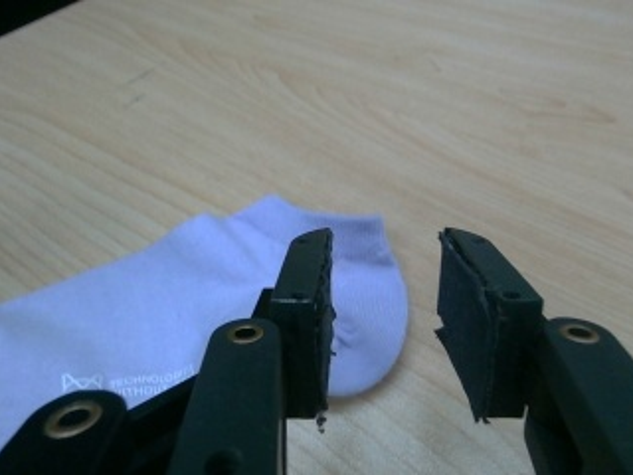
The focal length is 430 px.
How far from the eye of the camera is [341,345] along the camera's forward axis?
0.14 m

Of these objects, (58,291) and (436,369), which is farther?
(58,291)

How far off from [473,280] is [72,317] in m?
0.15

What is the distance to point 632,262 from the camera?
0.16 meters

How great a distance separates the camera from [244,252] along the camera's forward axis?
0.18 meters

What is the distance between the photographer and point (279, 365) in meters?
0.06

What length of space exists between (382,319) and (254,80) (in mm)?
185

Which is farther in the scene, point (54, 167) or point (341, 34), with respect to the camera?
point (341, 34)

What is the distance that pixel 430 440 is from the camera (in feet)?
0.42

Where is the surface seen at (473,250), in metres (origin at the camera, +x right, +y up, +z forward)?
(0.033, -0.003, 0.087)

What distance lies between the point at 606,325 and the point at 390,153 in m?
0.12

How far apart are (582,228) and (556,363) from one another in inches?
5.37

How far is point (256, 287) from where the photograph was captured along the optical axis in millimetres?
168

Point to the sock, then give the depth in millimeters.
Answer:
[131,305], 171 millimeters

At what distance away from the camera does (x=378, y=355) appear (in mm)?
145

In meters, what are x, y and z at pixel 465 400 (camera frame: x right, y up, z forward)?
(0.048, -0.053, 0.135)

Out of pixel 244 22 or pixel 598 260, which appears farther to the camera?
pixel 244 22

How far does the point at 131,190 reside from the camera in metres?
0.22
